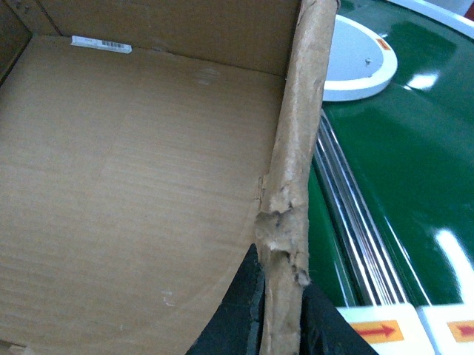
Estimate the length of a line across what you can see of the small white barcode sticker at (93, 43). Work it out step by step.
Physical span ≈ 7.0 cm
Endpoints: (71, 40), (132, 49)
Span in pixels = √((132 − 71)² + (49 − 40)²) = 62 px
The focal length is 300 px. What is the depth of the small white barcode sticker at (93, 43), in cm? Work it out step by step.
Distance from the camera = focal length × physical span ÷ span in pixels = 300 × 7.0 ÷ 62 = 33.9 cm
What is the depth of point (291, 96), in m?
0.097
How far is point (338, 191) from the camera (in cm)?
54.5
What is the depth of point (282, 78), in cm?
31.4
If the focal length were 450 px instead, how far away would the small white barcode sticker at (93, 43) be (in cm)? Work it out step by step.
Distance from the camera = focal length × physical span ÷ span in pixels = 450 × 7.0 ÷ 62 = 50.8 cm
